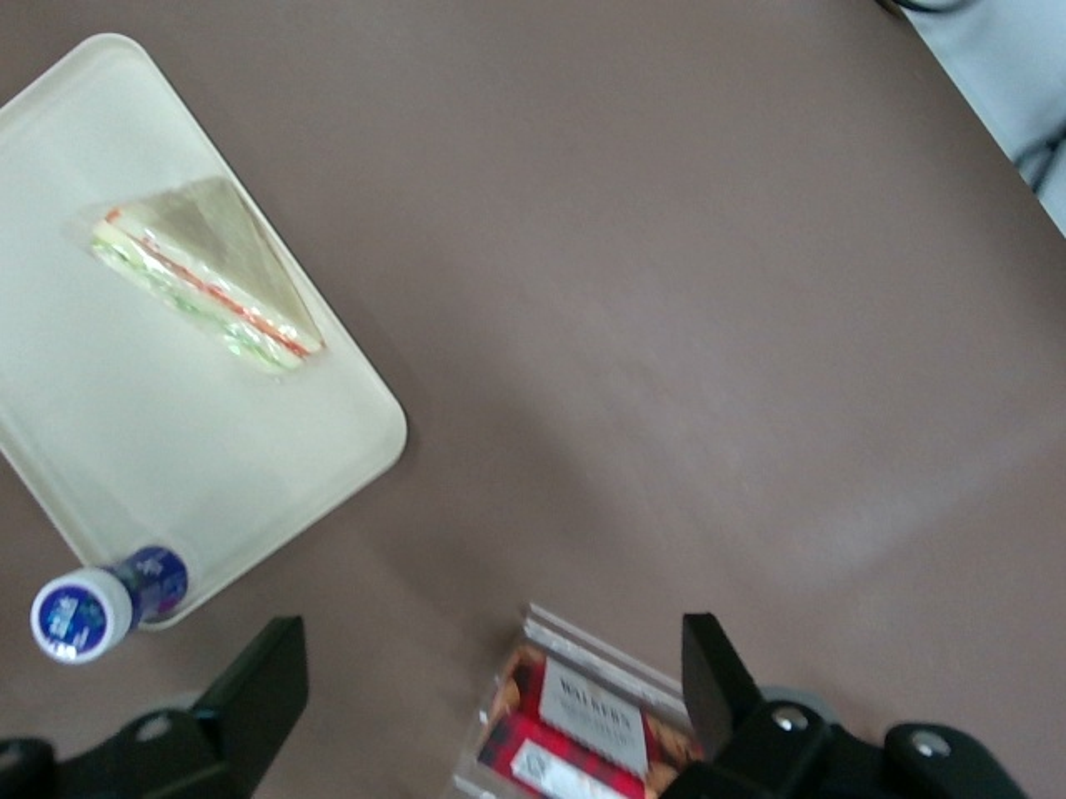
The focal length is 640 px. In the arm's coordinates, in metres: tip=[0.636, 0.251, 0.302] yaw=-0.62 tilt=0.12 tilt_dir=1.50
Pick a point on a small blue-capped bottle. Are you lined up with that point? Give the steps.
Small blue-capped bottle: at (90, 606)
Spot straight below the gripper: (557, 462)
Gap right in the picture ≈ -0.292 m
Gap up in the picture ≈ -0.078 m
Picture right, in the arm's axes = (cos(yaw), sin(yaw)) = (cos(-0.62), sin(-0.62)) = (0.814, -0.581)
Picture up, in the arm's axes = (-sin(yaw), cos(yaw)) = (0.581, 0.814)
Move = gap right × picture right + gap up × picture up = -0.292 × (0.814, -0.581) + (-0.078) × (0.581, 0.814) = (-0.283, 0.106) m
Target = tip + move = (0.636, 0.251) + (-0.283, 0.106) = (0.353, 0.357) m
Length of the move = √((-0.283)² + 0.106²) = 0.302 m
Lined up (within 0.02 m)? 0.302 ≥ 0.02, so no
